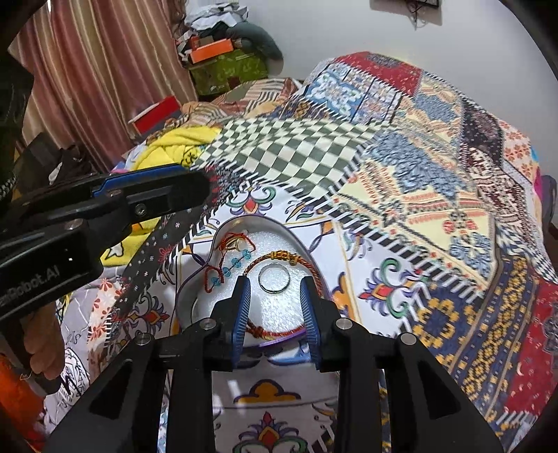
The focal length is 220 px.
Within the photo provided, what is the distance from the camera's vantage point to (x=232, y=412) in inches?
4.12

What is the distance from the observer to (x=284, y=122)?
0.288m

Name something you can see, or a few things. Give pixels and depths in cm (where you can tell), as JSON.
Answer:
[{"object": "teardrop tray", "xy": [279, 227], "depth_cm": 16.1}, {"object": "striped curtain", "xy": [104, 70]}, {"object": "silver ring", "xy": [274, 278]}, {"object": "red-and-gold cord bracelet", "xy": [279, 257]}, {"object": "turquoise bead strand", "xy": [234, 263]}, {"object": "patchwork bedspread", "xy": [401, 195], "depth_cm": 16.7}]

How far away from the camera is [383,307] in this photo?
0.142 m

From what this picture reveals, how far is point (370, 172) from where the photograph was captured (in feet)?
0.630

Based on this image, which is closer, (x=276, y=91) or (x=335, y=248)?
(x=335, y=248)

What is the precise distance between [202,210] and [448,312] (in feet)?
0.865

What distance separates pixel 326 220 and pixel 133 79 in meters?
1.826

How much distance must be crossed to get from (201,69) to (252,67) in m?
0.372

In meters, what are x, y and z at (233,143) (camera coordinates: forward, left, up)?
(0.319, 0.062, 0.138)

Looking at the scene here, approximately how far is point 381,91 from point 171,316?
60.9cm

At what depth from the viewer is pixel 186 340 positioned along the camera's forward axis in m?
0.066

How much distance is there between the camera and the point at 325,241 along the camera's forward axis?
0.177 m

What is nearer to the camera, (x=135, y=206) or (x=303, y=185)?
(x=135, y=206)

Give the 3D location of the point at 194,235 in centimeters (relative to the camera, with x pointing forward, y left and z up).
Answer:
(19.7, 7.4, -0.5)

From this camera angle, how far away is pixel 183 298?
0.158 meters

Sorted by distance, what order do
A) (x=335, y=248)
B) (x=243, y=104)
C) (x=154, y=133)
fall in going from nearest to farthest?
1. (x=335, y=248)
2. (x=154, y=133)
3. (x=243, y=104)

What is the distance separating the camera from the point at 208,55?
1.021 m
